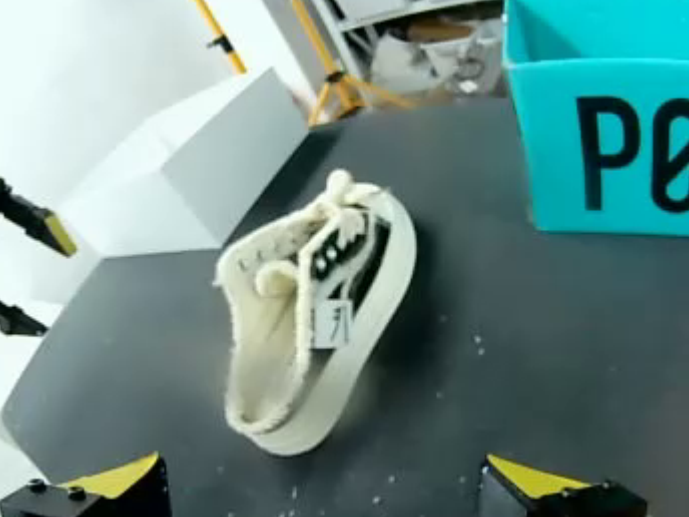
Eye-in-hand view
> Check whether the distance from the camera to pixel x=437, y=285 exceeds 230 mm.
Yes.
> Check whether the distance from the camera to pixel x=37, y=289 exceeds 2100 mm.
No.
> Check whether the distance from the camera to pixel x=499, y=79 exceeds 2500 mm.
No.
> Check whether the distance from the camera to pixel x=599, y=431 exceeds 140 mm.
Yes.
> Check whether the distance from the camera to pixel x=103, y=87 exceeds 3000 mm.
No.
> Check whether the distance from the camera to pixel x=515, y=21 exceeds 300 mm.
Yes.
